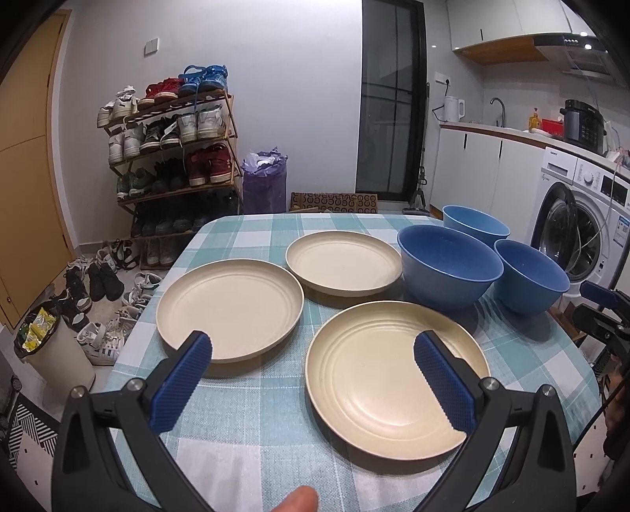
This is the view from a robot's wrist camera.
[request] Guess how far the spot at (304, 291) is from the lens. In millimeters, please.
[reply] Roughly 352 mm.
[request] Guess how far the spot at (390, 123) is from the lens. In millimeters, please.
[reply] Roughly 1722 mm.
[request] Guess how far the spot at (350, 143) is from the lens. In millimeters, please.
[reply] Roughly 1194 mm.
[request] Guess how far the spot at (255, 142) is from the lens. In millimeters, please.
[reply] Roughly 1129 mm.
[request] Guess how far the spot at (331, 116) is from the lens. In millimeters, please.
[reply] Roughly 1108 mm.
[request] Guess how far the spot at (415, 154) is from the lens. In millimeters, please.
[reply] Roughly 1842 mm.
